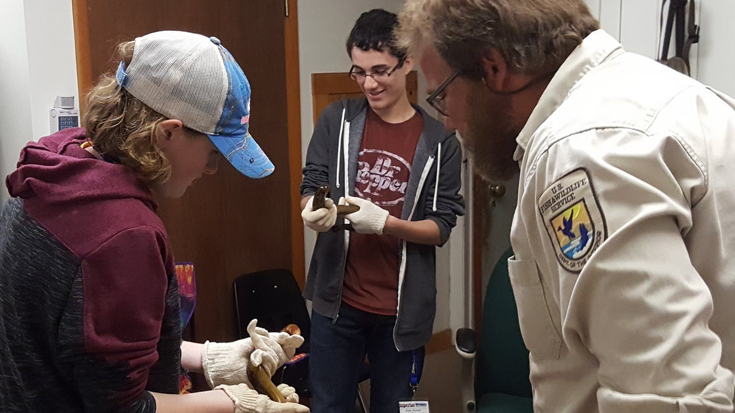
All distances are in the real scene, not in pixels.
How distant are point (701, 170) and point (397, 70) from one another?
1.88m

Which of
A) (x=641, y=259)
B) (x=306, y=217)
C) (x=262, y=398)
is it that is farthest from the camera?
(x=306, y=217)

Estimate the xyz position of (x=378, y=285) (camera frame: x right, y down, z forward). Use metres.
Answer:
(0.03, 0.25, 2.79)

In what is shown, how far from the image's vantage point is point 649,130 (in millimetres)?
978

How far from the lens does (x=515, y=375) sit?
10.2ft

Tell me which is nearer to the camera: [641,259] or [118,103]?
[641,259]

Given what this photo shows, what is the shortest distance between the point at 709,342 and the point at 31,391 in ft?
2.98

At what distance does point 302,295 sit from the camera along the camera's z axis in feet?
12.0

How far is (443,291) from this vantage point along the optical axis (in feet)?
15.0

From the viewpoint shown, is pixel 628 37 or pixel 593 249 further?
pixel 628 37

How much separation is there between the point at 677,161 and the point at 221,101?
67 centimetres

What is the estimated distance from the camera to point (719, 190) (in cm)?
101

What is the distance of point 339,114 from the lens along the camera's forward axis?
2911 mm

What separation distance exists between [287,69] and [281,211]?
1.97ft

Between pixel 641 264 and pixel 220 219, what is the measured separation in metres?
2.75

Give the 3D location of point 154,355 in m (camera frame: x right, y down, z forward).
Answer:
(-0.30, 0.21, 1.25)

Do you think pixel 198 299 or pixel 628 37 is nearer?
pixel 628 37

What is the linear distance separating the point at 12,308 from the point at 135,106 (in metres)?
0.34

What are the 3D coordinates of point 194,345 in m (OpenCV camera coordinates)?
(-0.36, 0.29, 1.84)

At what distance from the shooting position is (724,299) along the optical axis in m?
1.02

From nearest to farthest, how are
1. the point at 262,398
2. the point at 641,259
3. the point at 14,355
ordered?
the point at 641,259
the point at 14,355
the point at 262,398

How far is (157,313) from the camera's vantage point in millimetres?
1245

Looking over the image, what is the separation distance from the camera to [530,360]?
1.16 meters
